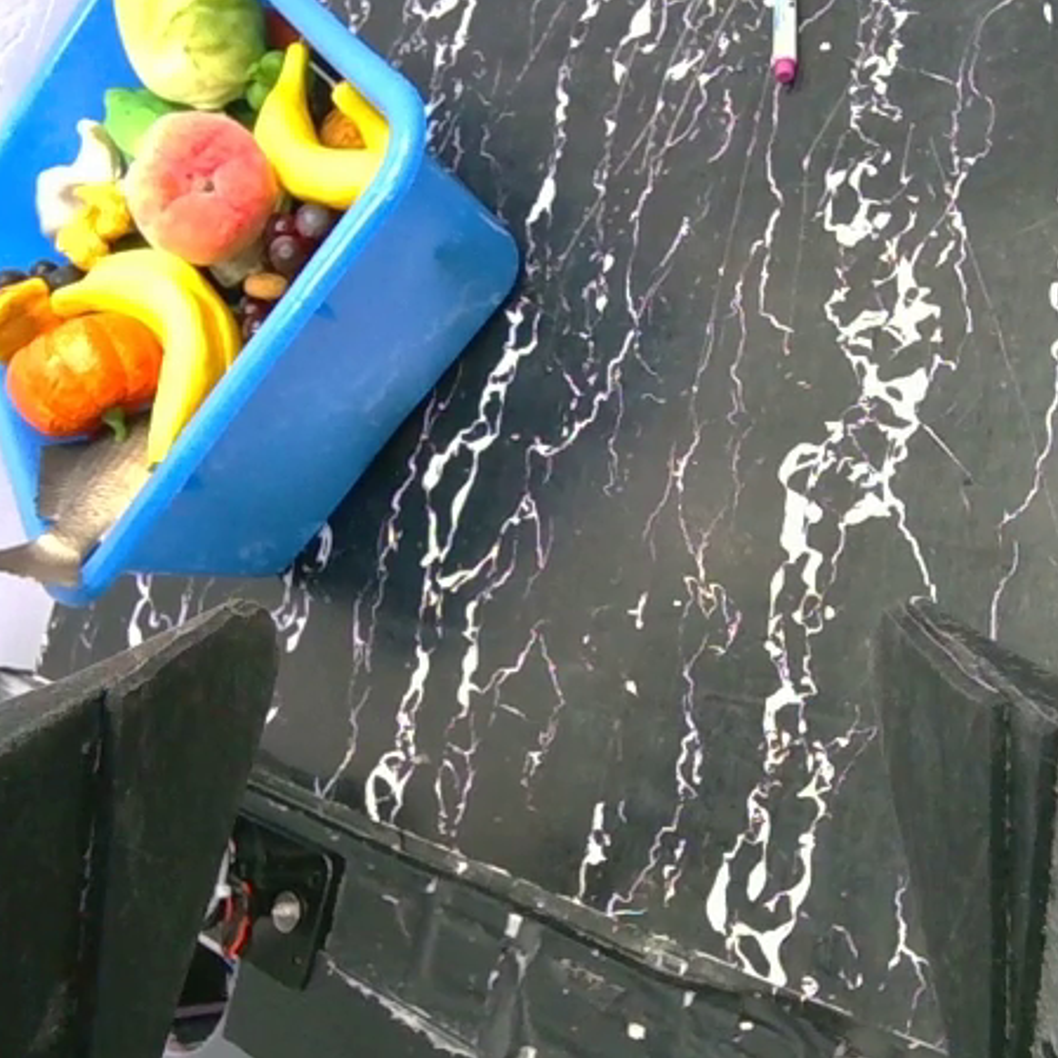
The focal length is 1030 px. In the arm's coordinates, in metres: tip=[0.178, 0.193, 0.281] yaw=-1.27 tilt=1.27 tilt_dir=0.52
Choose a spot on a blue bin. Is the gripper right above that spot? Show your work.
Blue bin: at (413, 272)
Going straight down, the gripper lands at: (1025, 748)
Offset right in the image ≈ -0.234 m
Offset up in the image ≈ 0.232 m
Image right, in the arm's axes = (cos(yaw), sin(yaw)) = (cos(-1.27), sin(-1.27)) = (0.296, -0.955)
Image up, in the arm's axes = (-sin(yaw), cos(yaw)) = (0.955, 0.296)
Move = offset right * image right + offset up * image up = -0.234 * (0.296, -0.955) + 0.232 * (0.955, 0.296) = (0.152, 0.292) m
Target = tip + move = (0.178, 0.193) + (0.152, 0.292) = (0.330, 0.485) m
Length of the move = sqrt(0.152^2 + 0.292^2) = 0.329 m
Lined up (within 0.02 m)? 0.329 >= 0.02, so no
